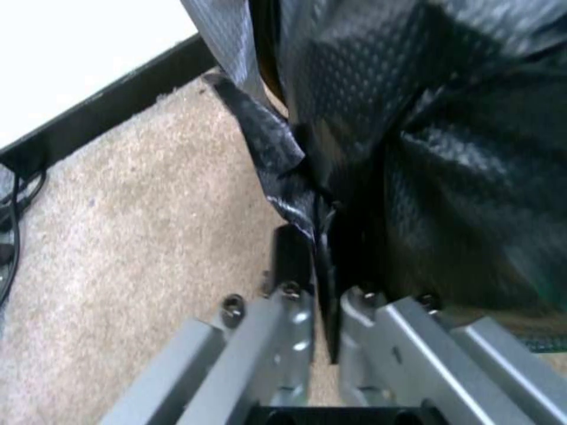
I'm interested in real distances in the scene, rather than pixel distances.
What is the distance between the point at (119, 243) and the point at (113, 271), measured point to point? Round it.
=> 0.03 m
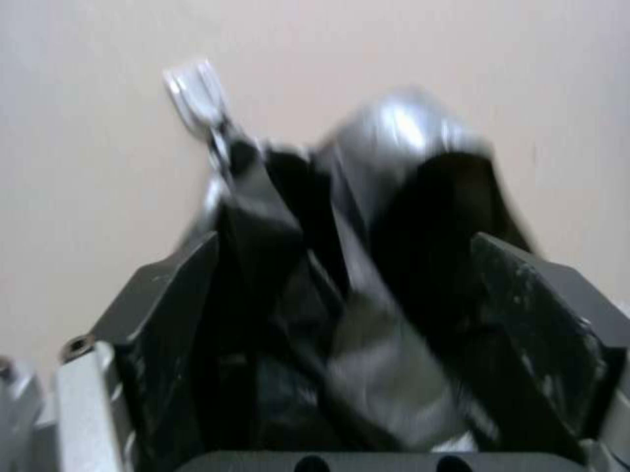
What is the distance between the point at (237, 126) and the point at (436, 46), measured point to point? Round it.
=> 0.29 m
